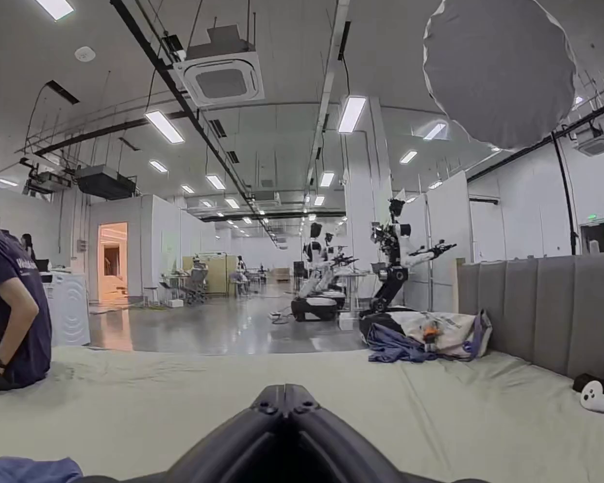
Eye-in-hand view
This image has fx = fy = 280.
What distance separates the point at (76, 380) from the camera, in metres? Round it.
0.62 m
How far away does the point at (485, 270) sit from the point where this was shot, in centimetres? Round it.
97 cm
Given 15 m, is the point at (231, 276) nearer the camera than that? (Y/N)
Y
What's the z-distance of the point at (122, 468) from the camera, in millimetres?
289 mm
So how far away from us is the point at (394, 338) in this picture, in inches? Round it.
41 in
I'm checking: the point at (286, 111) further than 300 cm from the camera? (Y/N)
Y
